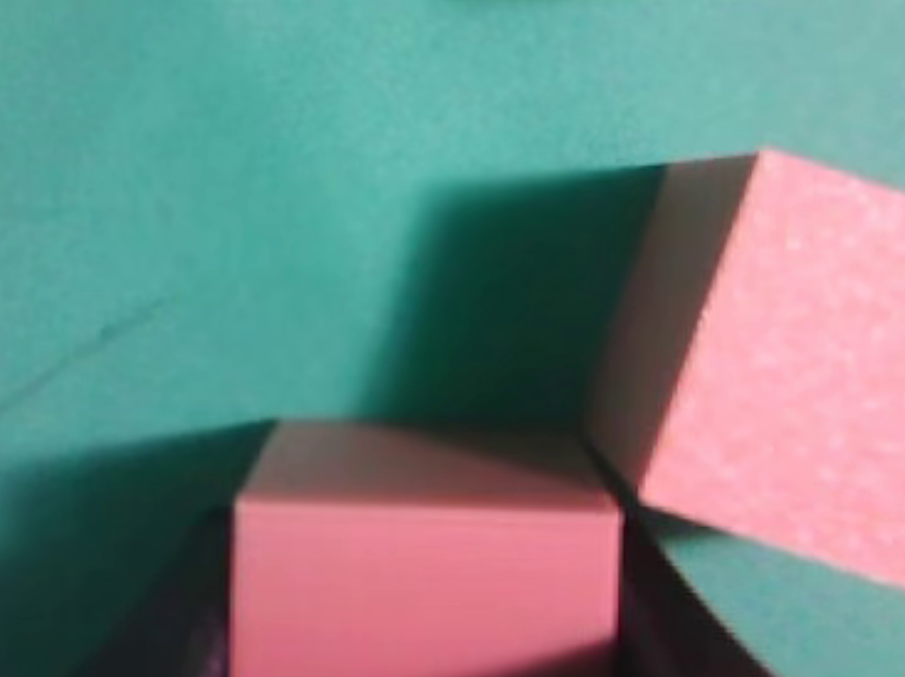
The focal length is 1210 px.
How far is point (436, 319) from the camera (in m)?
0.13
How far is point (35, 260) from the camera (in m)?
0.12
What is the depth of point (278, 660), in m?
0.09
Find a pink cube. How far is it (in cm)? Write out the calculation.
Pixel: (839, 369)
Edges: (778, 548), (896, 194)
Apparent size = √((896 − 778)² + (548 − 194)²) = 373 px
Physical size ≈ 3.0 cm
Distance from the camera = focal length × physical size / apparent size = 1210 × 3.0 / 373 = 9.7 cm
